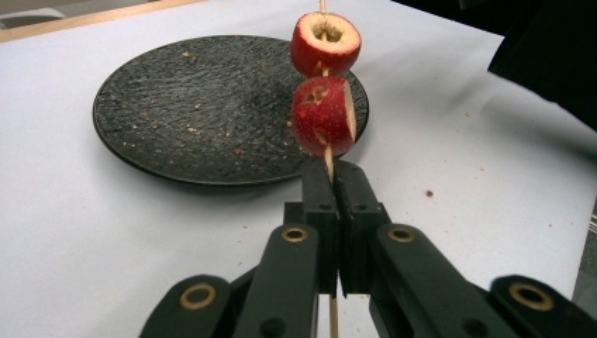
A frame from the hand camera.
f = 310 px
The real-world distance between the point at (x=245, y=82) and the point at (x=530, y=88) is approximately 23.9cm.
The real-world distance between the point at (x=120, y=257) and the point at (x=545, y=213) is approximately 26.9cm.
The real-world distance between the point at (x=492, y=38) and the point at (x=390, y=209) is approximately 37.5cm.
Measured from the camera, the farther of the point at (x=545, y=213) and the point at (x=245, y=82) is the point at (x=245, y=82).
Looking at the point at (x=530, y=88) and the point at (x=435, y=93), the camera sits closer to the point at (x=530, y=88).
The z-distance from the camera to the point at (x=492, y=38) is 42.8cm.
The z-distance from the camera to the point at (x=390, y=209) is 20.1cm.
